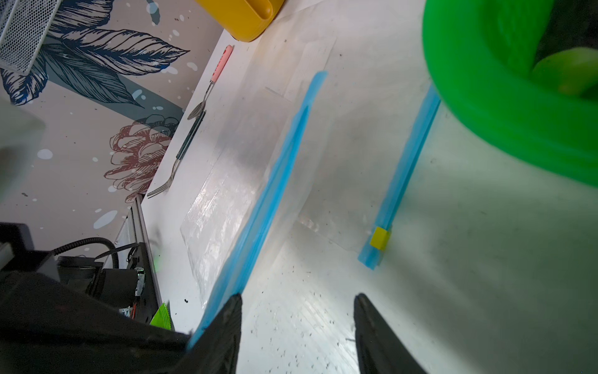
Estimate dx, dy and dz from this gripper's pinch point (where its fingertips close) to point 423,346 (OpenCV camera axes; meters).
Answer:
(0.076, 0.041, 0.032)

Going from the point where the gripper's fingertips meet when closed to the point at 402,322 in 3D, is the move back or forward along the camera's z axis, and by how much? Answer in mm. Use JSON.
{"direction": "forward", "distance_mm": 41}

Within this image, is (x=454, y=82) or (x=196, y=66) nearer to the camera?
(x=454, y=82)

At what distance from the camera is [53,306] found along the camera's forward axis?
0.08m

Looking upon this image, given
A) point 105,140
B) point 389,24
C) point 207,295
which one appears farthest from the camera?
point 105,140

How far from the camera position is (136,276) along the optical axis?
0.39 metres

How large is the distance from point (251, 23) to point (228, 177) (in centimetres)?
25.4

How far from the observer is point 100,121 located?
51.8 cm

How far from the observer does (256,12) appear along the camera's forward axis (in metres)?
0.32

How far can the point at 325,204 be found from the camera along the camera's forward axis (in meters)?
0.20

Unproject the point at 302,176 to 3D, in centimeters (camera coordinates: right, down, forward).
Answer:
(0.6, -0.9, 22.6)

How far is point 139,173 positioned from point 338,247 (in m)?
0.66

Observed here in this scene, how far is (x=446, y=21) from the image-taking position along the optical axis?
7.4 cm

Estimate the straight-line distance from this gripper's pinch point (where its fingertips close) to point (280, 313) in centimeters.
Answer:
12.1

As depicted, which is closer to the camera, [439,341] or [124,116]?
[439,341]

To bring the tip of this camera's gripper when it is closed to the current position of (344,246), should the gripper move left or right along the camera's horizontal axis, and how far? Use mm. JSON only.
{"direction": "right", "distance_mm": 39}

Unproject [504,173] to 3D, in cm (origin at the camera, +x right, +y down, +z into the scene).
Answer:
(12.4, -0.6, 12.5)

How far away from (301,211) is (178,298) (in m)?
0.25

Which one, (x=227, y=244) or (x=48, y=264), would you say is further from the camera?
(x=227, y=244)

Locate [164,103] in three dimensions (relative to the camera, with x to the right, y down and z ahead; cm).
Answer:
(-37.0, -21.0, 58.3)

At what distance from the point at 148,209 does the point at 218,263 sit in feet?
1.22

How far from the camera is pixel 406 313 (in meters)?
0.14

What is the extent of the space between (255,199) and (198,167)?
7.92 inches

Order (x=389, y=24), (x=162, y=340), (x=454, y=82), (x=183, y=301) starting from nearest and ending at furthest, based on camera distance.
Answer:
(x=454, y=82) < (x=162, y=340) < (x=389, y=24) < (x=183, y=301)

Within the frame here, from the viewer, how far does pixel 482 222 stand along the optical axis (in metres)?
0.12

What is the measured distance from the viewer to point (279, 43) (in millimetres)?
339

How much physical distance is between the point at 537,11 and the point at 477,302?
0.15m
